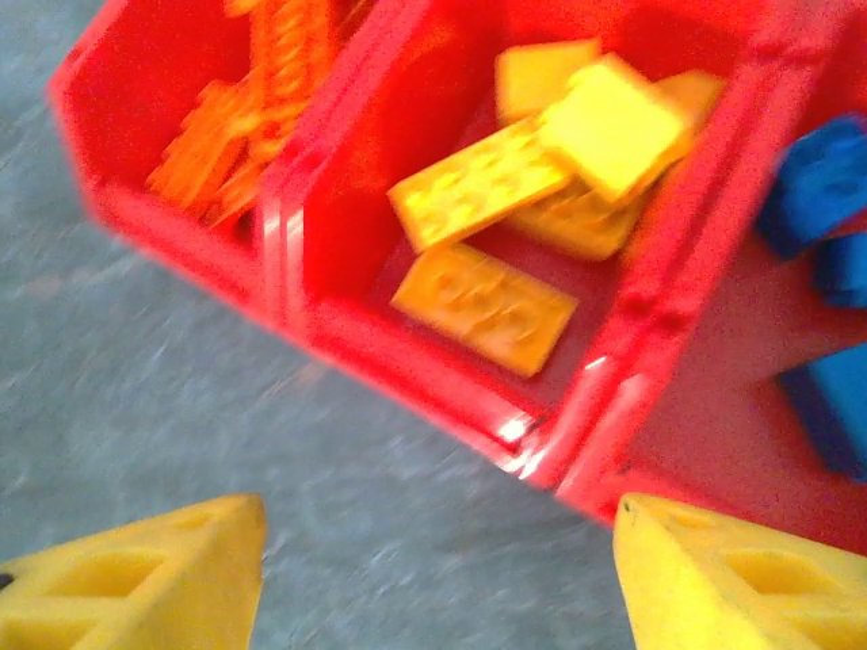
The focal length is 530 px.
Query: depth of the yellow legos at pixel (542, 176)
(in inches)
Result: around 8.1 inches
Query: side-to-side offset of the yellow legos at pixel (542, 176) from fingertips
(in inches)
Result: right by 1.6 inches
Query: Based on the wrist camera, what up or down move of the end effector aligns it with the yellow legos at pixel (542, 176)? (in inches)
Result: up by 1.3 inches
